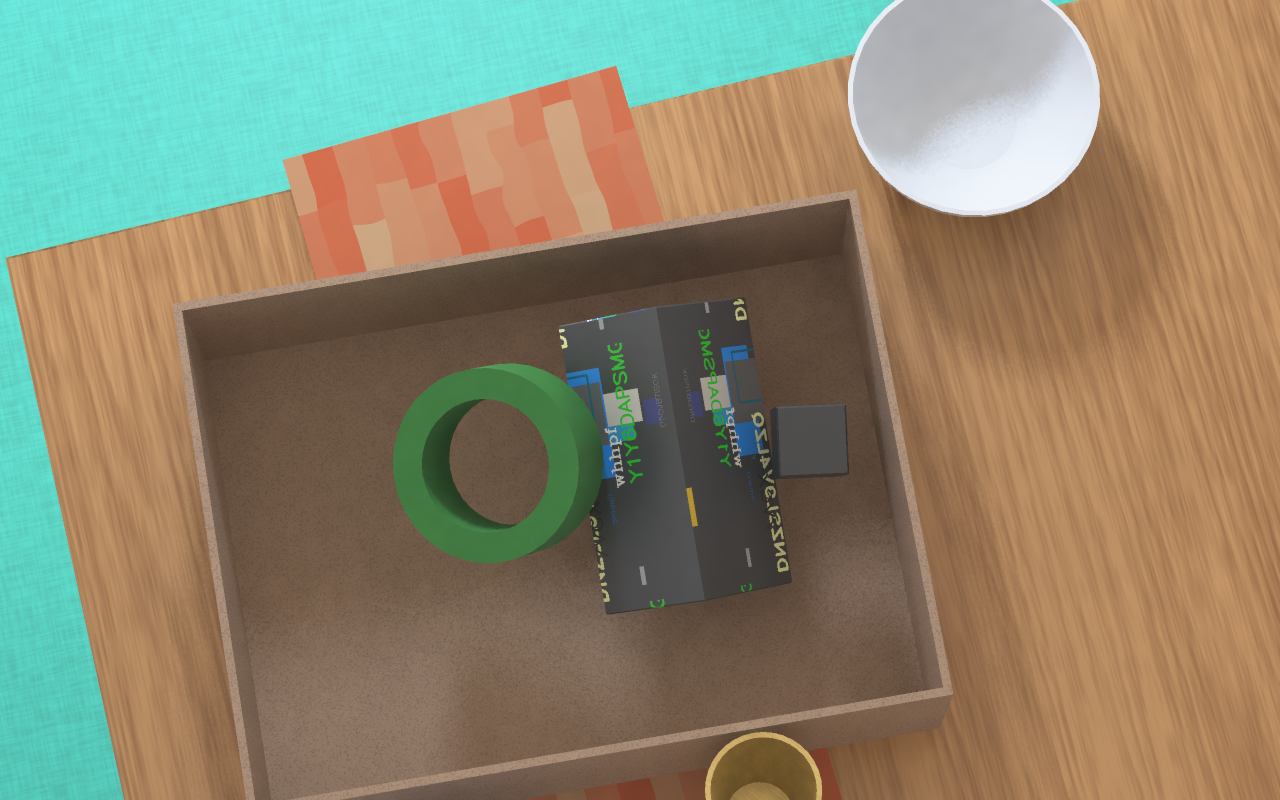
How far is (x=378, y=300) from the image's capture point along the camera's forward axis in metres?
2.35

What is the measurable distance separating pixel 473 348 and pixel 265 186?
0.77 metres

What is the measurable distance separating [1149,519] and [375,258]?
0.49m

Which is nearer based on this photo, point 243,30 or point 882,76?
point 882,76

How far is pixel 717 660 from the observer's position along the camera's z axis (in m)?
2.37

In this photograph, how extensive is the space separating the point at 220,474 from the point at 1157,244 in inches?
22.96

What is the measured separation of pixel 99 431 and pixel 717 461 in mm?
389

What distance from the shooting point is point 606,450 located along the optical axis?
7.519ft

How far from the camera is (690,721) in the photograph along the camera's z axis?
235.8 centimetres

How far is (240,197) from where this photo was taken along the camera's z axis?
10.309ft

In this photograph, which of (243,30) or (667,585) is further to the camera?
(243,30)

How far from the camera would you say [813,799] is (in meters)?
2.25

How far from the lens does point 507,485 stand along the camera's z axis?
239.3 cm

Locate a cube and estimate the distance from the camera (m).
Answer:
(809,441), 2.291 m

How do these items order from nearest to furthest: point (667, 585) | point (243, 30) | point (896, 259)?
point (667, 585) → point (896, 259) → point (243, 30)

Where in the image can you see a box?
(678, 455)

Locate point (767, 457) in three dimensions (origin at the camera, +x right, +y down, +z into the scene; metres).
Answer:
(0.074, 0.033, 2.327)

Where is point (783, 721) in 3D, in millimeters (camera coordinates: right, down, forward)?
(80, 180, 2240)

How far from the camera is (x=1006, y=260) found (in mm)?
2427
